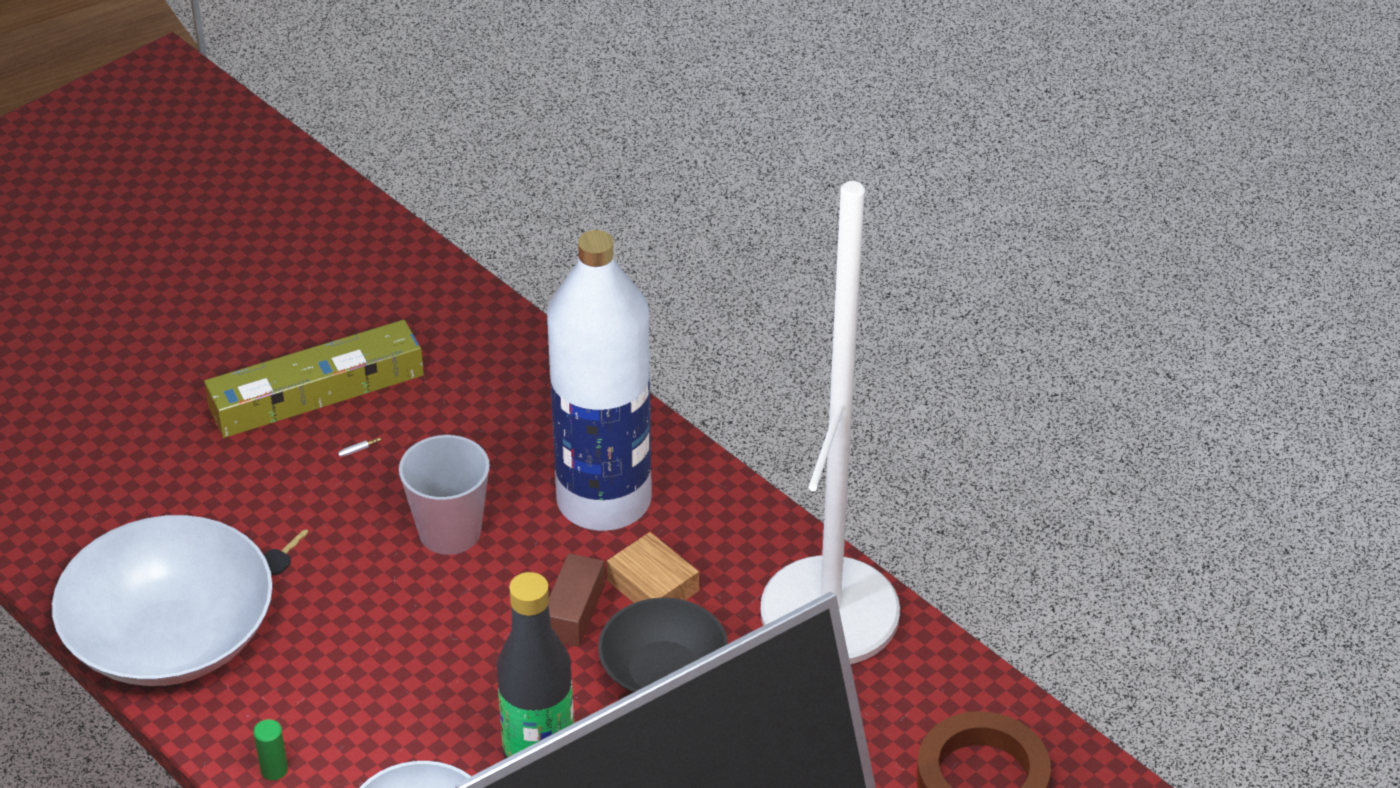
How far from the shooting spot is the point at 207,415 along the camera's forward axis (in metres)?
2.58

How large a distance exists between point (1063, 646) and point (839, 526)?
1.04 m

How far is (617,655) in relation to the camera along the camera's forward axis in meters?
2.35

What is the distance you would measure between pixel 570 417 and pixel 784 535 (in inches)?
9.29

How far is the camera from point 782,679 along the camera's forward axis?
213.2cm

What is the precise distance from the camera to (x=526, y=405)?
101.85 inches

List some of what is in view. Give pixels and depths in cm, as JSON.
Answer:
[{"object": "bowl", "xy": [162, 599], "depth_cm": 240.3}, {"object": "bottle", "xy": [532, 670], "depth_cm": 214.7}]

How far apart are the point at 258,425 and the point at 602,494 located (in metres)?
0.36

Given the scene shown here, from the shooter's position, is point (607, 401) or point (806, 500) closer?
point (607, 401)

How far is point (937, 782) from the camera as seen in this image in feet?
7.33

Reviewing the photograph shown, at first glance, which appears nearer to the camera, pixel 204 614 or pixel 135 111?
pixel 204 614

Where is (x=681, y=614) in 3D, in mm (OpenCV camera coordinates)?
(-16, 193, 2369)

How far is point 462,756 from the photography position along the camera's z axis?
2.28 metres

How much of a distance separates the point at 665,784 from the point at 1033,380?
1610 millimetres

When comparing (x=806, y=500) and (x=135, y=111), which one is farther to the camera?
(x=806, y=500)

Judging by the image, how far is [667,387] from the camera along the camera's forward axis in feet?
11.79

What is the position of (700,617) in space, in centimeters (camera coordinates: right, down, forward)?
(0.0, 19.5, 236.2)

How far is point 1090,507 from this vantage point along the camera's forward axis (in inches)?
135.36
